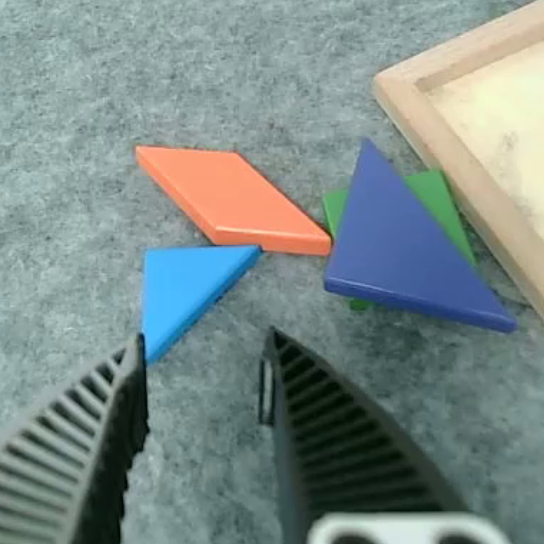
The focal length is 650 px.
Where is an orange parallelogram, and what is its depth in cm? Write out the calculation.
Pixel: (231, 198)
Edge pixels: (203, 232), (258, 171)
Span in the image = √((258 − 203)² + (232 − 171)²) = 82 px
Real span ≈ 2.5 cm
Distance = focal length × real span / span in the image = 650 × 2.5 / 82 = 19.8 cm
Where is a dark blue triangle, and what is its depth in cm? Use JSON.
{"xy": [402, 252], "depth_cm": 16.3}
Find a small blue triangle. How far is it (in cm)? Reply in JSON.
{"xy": [185, 291], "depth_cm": 17.8}
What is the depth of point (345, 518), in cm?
7.7
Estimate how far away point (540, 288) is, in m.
0.17
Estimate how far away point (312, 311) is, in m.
0.17
